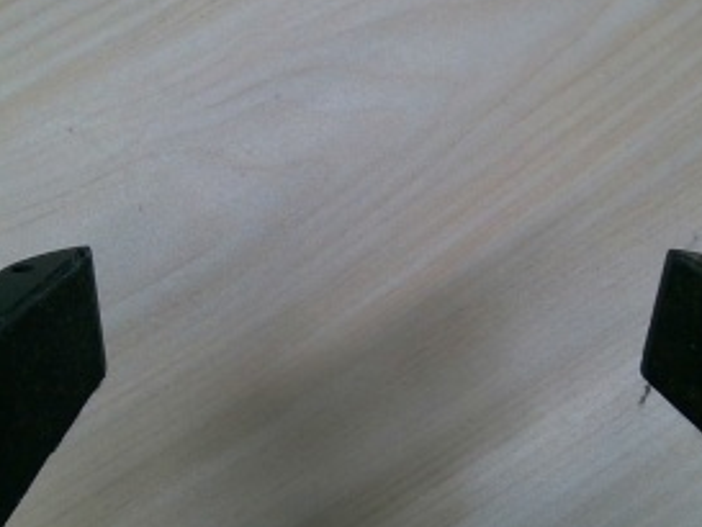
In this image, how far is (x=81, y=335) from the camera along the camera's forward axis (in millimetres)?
84

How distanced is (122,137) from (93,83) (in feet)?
0.055

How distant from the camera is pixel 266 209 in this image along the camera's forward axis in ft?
0.455

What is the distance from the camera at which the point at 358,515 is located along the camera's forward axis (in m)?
0.129

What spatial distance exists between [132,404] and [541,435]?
3.83 inches

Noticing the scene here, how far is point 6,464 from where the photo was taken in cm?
6.7

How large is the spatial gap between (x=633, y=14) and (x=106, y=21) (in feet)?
0.456

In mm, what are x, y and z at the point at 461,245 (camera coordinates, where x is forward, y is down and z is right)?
(139, -4, 27)

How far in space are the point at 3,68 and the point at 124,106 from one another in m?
0.034

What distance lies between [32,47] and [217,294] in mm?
82

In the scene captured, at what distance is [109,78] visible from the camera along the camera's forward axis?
0.467ft

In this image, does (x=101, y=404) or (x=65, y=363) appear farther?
(x=101, y=404)

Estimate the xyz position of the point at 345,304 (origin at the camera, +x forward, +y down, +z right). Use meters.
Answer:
(0.136, 0.010, -0.001)

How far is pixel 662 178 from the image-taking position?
0.143 meters

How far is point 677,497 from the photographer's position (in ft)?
0.431

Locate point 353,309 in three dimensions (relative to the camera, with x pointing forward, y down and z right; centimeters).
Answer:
(13.6, 1.1, 0.1)

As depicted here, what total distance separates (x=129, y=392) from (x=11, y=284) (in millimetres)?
61

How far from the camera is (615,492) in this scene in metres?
0.131

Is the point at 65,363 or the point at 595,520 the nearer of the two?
the point at 65,363

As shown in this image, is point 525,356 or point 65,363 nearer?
point 65,363

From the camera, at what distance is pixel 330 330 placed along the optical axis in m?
0.135
